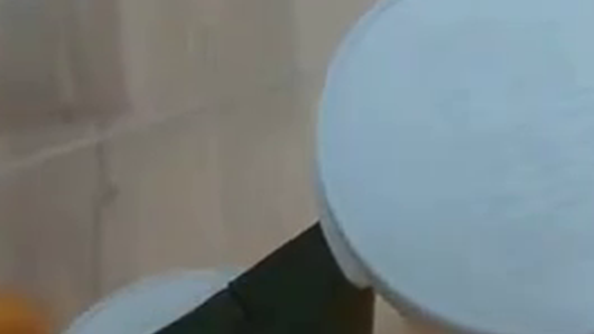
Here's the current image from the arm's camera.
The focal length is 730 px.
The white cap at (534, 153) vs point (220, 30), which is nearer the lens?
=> The white cap at (534, 153) is nearer.
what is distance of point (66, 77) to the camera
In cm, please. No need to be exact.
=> I'd estimate 22 cm.
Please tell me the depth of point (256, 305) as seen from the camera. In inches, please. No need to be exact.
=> It's about 3 in away.
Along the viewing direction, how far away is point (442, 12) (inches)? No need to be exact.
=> Looks like 3 in.
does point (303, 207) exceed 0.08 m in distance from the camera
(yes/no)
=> yes
